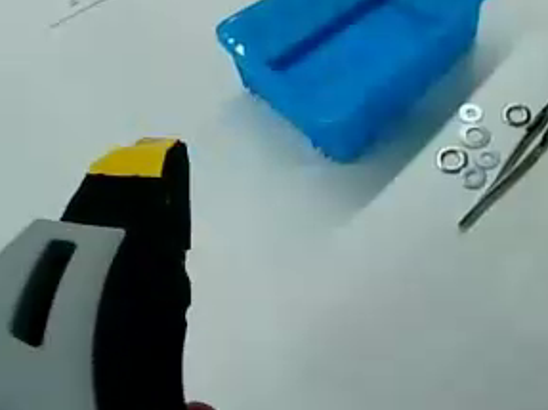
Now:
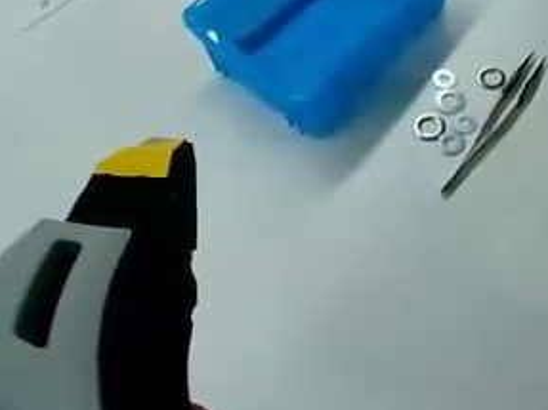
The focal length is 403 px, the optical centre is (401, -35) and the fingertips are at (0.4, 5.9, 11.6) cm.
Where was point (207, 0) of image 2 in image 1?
[240, 17]
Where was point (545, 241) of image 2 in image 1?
out of view
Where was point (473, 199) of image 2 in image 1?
[491, 232]
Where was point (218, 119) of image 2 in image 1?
[241, 135]
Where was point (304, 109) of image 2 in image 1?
[329, 133]
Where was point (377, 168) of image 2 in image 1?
[398, 197]
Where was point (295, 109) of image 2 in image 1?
[320, 132]
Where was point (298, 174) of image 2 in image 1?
[320, 197]
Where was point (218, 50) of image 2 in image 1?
[247, 67]
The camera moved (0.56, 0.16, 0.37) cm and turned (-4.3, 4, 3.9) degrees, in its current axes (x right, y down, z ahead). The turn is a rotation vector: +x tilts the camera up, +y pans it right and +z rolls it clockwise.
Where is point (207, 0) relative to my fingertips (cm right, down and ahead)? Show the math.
In image 1: (240, 17)
Lens distortion: too large to triangulate
Depth ≈ 25.0 cm
Right of the camera ≈ -13.1 cm
Down from the camera ≈ 2.4 cm
From the fingertips = (right, down, depth) - fingertips = (-13.1, 2.4, 25.0) - (0.4, 5.9, 11.6) = (-13.5, -3.5, 13.4) cm
Between the fingers? no
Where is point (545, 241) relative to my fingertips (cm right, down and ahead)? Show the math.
In image 1: out of view, so can't triangulate
Depth ≈ 16.1 cm
Right of the camera ≈ 7.3 cm
Down from the camera ≈ 14.1 cm
From the fingertips = (right, down, depth) - fingertips = (7.3, 14.1, 16.1) - (0.4, 5.9, 11.6) = (6.9, 8.2, 4.5) cm
Between the fingers? no
